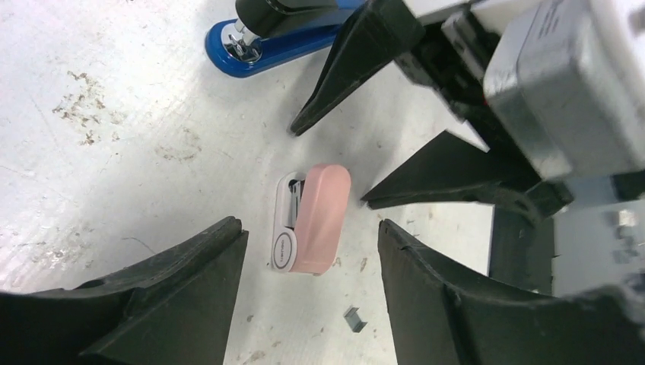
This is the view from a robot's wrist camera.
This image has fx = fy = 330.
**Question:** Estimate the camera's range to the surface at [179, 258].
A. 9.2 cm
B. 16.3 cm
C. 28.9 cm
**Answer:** A

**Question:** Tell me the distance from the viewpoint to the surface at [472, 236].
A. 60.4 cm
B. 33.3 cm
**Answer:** B

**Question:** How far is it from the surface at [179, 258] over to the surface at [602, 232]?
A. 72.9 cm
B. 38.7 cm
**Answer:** A

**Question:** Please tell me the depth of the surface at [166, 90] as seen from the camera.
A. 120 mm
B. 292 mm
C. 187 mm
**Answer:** C

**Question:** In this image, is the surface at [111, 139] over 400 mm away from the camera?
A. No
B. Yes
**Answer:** A

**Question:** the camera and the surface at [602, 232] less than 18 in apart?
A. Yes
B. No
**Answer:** B

